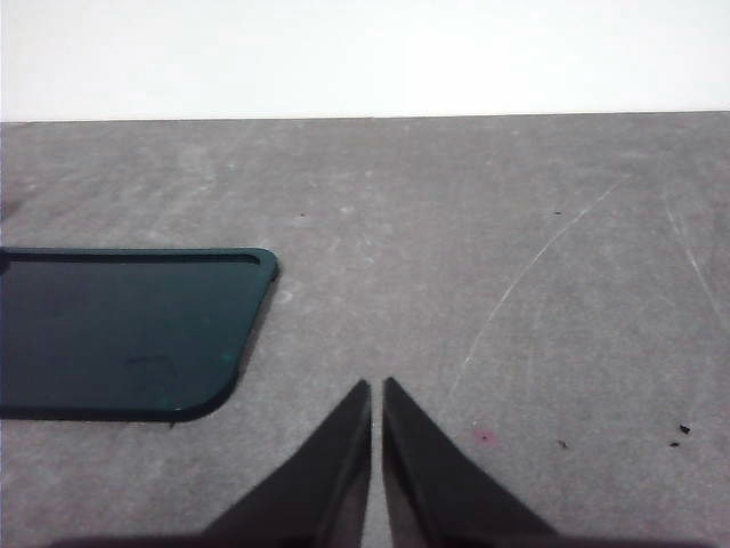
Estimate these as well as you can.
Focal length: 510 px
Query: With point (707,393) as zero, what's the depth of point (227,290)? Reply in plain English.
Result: That's about 3.4 inches.
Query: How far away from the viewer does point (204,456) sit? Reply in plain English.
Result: That's 9.8 inches.
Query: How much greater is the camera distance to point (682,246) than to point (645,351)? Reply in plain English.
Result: I'd say 3.7 inches.
